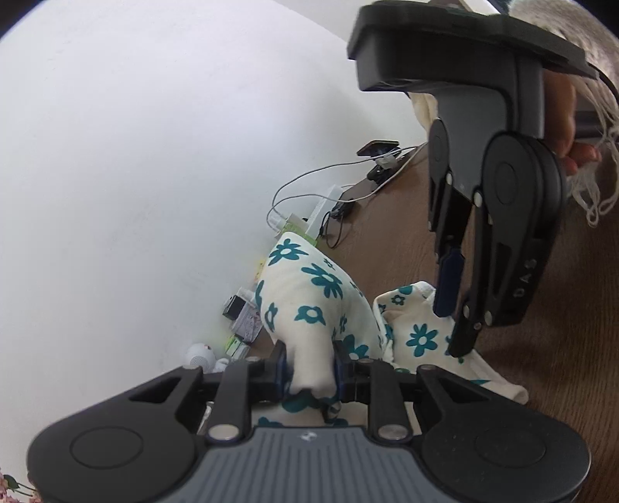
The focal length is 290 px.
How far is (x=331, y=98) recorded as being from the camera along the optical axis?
34.22 inches

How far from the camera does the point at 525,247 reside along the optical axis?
0.081 m

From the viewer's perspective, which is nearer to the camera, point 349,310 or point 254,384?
point 254,384

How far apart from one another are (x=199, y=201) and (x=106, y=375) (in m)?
0.546

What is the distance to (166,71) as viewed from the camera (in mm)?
660

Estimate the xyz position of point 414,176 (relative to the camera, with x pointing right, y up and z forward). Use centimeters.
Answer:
(16.6, 16.4, 41.5)

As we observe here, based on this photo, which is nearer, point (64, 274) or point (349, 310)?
point (349, 310)

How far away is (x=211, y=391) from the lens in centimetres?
9.1

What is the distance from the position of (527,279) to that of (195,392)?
0.130 m

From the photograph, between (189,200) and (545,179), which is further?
(189,200)

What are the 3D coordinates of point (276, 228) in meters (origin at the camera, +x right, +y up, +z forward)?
(-0.076, 0.121, 0.667)

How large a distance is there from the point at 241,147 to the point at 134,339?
612mm

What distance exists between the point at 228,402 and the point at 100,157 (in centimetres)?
86.5

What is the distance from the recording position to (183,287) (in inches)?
27.58

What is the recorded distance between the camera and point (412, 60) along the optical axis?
0.226 feet

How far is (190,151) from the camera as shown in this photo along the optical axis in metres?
0.705

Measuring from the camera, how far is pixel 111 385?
608mm
